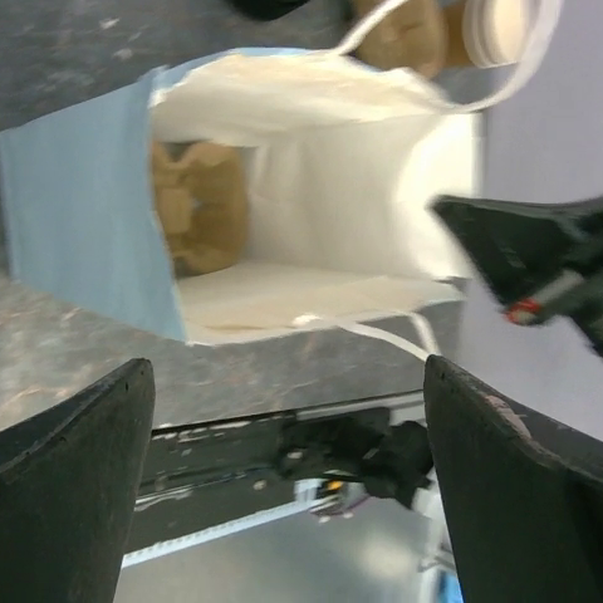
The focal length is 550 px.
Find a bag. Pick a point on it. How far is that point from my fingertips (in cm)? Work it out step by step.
Where the fingertips would meet: pixel (286, 371), depth ≈ 14.9 cm
Bag: pixel (353, 138), depth ≈ 38.3 cm
Forward = object depth − fingertip depth = 38.3 − 14.9 = 23.4 cm
Right of the fingertips ≈ 4.4 cm
Down from the fingertips ≈ -13.5 cm
Total distance = √(forward² + right² + down²) = √(23.4² + 4.4² + (-13.5)²) = 27.4 cm
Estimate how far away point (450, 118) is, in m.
0.34
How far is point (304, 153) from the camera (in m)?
0.42
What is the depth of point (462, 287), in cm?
89.2
